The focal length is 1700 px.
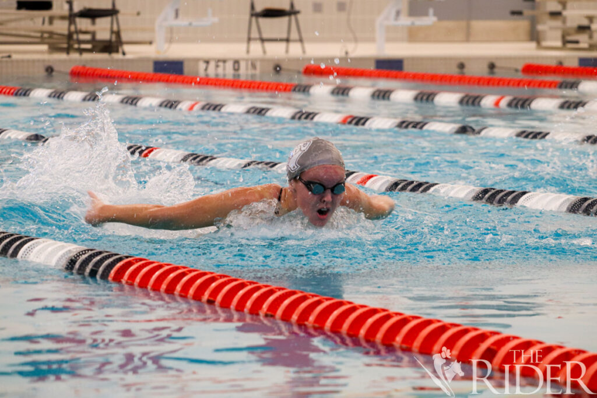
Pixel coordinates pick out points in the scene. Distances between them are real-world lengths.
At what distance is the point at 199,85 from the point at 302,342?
17.3m

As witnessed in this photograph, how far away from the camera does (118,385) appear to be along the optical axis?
4401 mm

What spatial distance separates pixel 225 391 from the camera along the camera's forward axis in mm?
4382

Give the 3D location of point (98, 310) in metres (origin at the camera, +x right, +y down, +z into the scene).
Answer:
(-0.67, 0.38, 5.70)

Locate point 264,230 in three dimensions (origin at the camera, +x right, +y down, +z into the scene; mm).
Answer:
(-154, 144, 7776)

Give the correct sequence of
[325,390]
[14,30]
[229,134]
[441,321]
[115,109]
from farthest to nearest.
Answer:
1. [14,30]
2. [115,109]
3. [229,134]
4. [441,321]
5. [325,390]

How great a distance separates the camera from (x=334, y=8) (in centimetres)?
3423

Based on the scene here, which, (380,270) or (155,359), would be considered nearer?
(155,359)

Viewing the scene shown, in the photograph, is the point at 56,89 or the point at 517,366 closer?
the point at 517,366

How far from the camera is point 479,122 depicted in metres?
16.0

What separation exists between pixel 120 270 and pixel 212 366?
188 centimetres

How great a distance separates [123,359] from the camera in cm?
478

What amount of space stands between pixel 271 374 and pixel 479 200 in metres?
5.19

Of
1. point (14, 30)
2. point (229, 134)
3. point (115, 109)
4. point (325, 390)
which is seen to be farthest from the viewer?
point (14, 30)

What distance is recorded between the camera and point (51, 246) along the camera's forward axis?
7.07 m

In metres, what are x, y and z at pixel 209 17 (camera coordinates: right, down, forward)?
(-1.33, -2.71, 25.28)

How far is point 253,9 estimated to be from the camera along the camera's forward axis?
25.7 m

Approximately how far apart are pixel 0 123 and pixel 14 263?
827cm

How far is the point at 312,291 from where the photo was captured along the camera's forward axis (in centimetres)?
625

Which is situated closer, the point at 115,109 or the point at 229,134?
the point at 229,134

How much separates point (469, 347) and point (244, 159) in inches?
283

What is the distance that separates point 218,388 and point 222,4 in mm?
29627

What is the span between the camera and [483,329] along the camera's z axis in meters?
5.24
